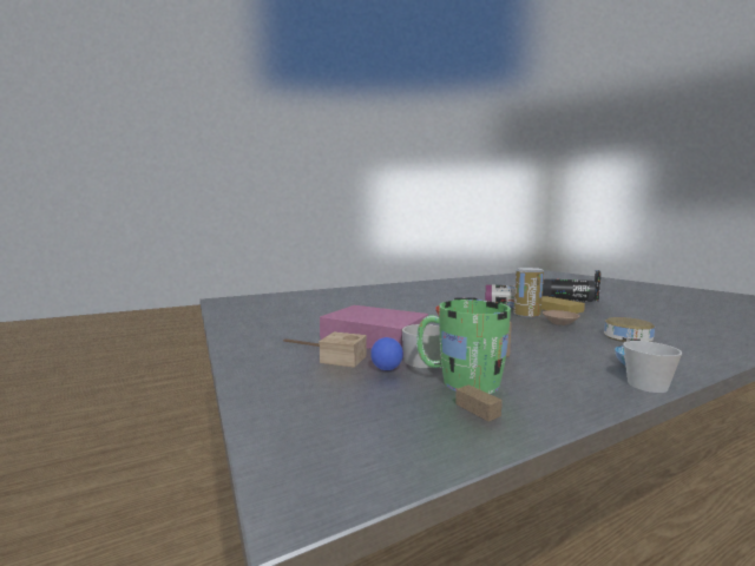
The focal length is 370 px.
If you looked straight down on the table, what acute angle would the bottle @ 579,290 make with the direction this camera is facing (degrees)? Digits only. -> 72
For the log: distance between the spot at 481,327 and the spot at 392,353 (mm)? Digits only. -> 154
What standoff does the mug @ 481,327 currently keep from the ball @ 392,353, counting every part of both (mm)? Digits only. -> 40
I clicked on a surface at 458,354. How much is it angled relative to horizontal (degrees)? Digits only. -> 85
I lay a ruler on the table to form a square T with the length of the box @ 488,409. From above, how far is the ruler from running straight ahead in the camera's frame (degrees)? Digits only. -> 56
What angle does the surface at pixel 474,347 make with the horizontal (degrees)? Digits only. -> 87
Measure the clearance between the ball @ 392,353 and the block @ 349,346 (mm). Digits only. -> 27
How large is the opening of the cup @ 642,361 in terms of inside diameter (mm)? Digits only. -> 64
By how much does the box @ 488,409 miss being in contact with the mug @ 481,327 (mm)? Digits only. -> 14
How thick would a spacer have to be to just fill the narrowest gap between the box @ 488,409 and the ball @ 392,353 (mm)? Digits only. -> 124
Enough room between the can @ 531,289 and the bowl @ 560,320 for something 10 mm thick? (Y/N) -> Y
